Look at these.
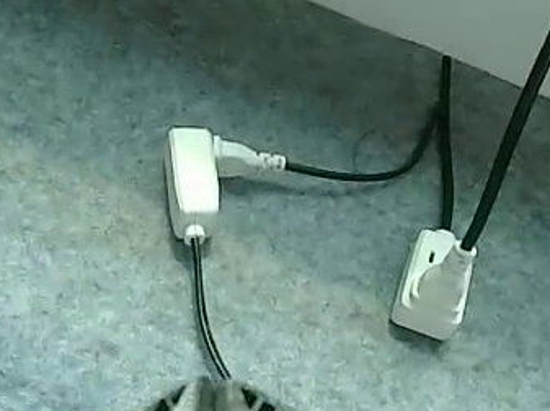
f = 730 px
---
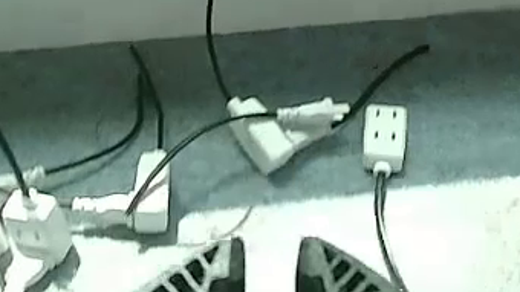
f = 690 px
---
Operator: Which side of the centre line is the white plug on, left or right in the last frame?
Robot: right
